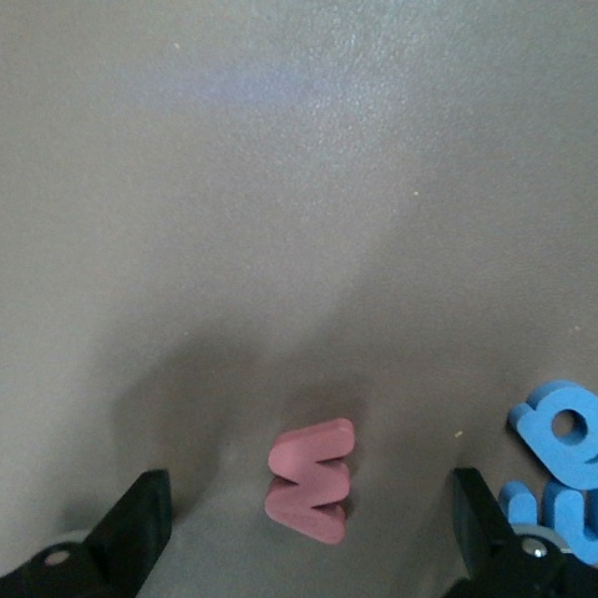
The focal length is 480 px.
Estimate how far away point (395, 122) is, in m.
0.132
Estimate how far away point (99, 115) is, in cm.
13.1
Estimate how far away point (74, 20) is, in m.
0.128
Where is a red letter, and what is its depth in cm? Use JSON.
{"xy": [312, 481], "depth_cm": 14.1}
